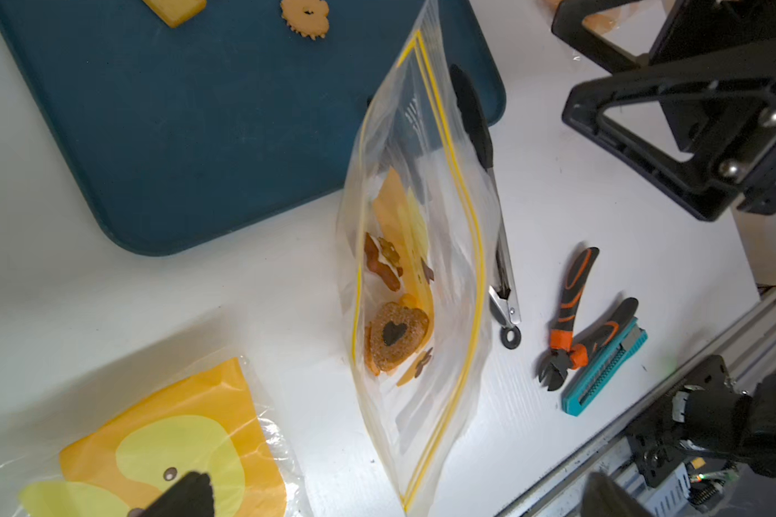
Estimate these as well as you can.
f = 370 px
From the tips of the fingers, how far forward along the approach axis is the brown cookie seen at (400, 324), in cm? 17.7cm
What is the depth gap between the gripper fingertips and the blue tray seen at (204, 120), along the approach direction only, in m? 0.242m
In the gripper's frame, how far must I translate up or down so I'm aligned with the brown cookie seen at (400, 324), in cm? down: 6.9cm
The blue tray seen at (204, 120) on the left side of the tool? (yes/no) yes
